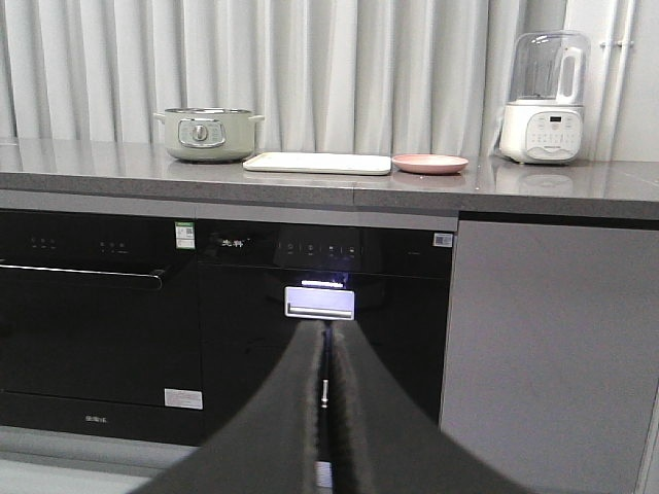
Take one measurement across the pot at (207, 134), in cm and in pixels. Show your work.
True size ≈ 23.9 cm
Endpoints: (165, 134), (254, 134)
Apparent size = 254 - 165 = 89 px
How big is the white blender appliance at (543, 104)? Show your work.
True size ≈ 36.0 cm
Endpoints: (538, 162), (550, 32)
Apparent size = √((550 - 538)² + (162 - 32)²) = 131 px
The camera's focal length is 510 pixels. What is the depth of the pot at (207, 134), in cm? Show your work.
Distance = focal length · true size / apparent size = 510 · 23.9 / 89 = 137.0 cm
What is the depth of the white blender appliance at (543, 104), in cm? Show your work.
Distance = focal length · true size / apparent size = 510 · 36.0 / 131 = 140.2 cm
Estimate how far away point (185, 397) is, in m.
1.329
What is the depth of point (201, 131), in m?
1.330
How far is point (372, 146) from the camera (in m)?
1.724
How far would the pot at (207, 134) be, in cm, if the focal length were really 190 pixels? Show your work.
Distance = focal length · true size / apparent size = 190 · 23.9 / 89 = 51.0 cm
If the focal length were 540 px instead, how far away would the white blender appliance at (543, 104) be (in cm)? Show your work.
Distance = focal length · true size / apparent size = 540 · 36.0 / 131 = 148.4 cm
